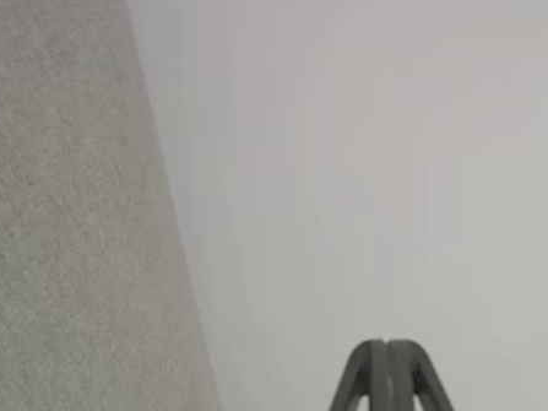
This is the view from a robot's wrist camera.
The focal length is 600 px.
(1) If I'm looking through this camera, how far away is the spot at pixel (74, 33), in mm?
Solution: Around 311mm.
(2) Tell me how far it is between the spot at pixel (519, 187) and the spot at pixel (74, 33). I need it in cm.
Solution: The distance is about 40.8cm.
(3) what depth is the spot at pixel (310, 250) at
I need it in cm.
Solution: That's 63.6cm.
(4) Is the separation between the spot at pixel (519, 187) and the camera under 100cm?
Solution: yes
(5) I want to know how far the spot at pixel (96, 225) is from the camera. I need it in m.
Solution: Depth: 0.312m.
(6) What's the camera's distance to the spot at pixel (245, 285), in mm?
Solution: Roughly 673mm.
